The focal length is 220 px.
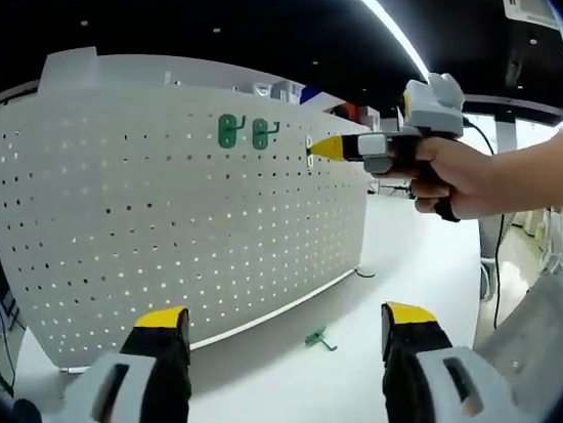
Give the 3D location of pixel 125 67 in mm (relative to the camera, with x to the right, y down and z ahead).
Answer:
(-1907, -1742, 1662)

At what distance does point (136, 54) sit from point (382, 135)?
120.92 inches

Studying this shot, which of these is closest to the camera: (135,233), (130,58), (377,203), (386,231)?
(135,233)

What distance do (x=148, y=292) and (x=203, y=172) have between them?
6.64 inches

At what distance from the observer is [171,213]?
0.764ft

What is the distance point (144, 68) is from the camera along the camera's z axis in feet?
6.02

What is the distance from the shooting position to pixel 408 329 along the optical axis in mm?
74

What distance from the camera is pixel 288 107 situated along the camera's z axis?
1.027 feet

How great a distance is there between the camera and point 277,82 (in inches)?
110.30

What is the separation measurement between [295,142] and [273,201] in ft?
0.33

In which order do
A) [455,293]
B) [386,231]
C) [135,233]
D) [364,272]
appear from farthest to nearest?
[386,231] > [364,272] > [455,293] > [135,233]

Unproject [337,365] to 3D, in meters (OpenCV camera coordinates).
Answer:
(0.081, 0.226, 0.252)

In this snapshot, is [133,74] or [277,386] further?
[133,74]

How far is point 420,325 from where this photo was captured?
0.07 m

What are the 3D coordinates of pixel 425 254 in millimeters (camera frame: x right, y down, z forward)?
(484, 147, 604)

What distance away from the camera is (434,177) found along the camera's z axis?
20.0cm

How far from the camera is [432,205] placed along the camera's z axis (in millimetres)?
210

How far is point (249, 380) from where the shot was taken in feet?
0.74

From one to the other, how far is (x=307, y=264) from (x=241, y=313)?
159mm

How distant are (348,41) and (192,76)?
2.23m

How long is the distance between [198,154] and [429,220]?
1.24 m

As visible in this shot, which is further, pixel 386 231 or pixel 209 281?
pixel 386 231

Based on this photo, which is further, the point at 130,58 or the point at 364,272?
the point at 130,58
